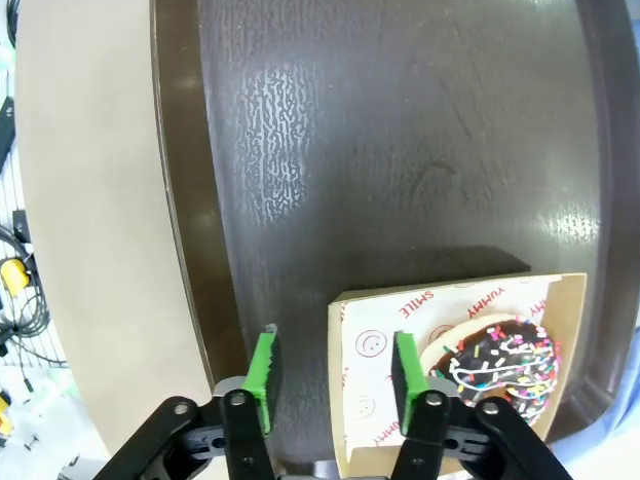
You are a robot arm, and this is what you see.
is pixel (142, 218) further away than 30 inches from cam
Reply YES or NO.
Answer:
NO
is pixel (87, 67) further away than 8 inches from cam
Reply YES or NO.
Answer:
YES
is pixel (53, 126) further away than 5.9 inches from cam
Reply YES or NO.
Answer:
YES
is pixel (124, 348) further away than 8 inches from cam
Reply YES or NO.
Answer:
YES
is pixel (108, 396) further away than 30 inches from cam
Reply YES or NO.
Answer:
NO
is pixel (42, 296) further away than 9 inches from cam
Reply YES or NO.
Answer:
YES
